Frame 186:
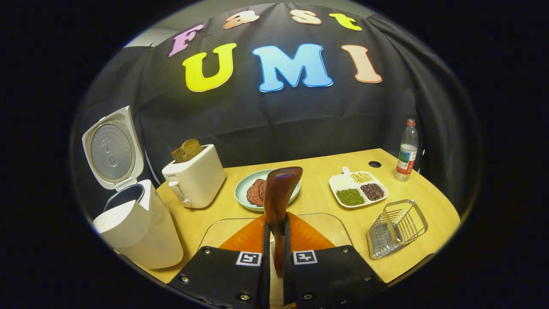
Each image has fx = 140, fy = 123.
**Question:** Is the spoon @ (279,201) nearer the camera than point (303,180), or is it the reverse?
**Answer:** Should be the spoon @ (279,201).

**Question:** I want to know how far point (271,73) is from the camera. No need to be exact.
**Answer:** Roughly 50 cm.

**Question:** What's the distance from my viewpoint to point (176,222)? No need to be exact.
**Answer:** The camera is 29 cm from point (176,222).

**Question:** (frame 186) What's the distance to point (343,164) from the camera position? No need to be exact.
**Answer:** The camera is 49 cm from point (343,164).

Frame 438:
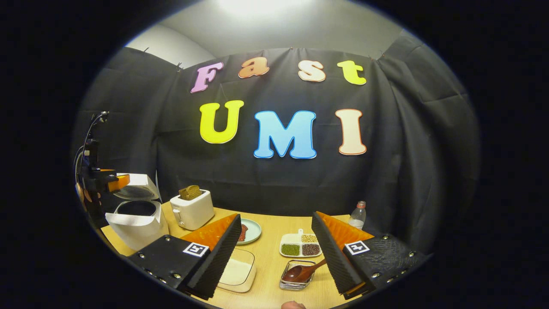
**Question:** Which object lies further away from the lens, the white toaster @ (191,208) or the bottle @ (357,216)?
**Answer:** The white toaster is the more distant one.

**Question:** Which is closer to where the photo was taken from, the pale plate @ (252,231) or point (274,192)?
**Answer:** The pale plate @ (252,231) is nearer.

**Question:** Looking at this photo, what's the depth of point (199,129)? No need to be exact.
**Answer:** It's 80 cm away.

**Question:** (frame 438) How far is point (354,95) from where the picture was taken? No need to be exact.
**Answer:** I'd say 65 cm.

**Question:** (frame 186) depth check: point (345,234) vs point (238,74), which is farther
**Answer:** That's point (238,74).

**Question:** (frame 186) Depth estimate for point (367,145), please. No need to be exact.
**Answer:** The camera is 59 cm from point (367,145).

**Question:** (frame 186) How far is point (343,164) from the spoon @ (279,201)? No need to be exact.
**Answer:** I get 47 cm.

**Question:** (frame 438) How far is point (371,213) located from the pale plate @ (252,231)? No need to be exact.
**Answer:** Looks like 67 cm.

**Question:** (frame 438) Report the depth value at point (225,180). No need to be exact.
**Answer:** 78 cm from the camera.

